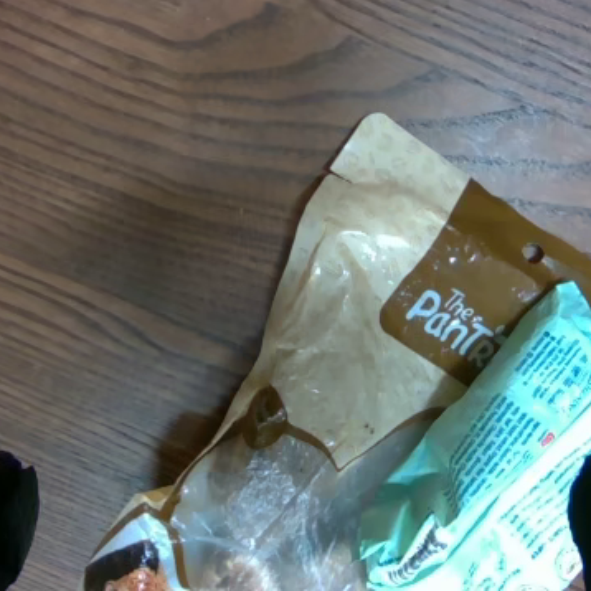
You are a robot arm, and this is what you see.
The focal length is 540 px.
Would a line sliding down from the top of the photo reach the brown snack pouch seen at column 416, row 327 before the teal packet seen at column 547, row 443?
Answer: yes
A curtain drawn sideways across the camera's view hides the brown snack pouch seen at column 416, row 327 sooner than the teal packet seen at column 547, row 443. Was it drawn from the left or right?
Answer: left
Would a person facing the camera see the teal packet seen at column 547, row 443 to the left of the brown snack pouch seen at column 416, row 327?
Answer: yes
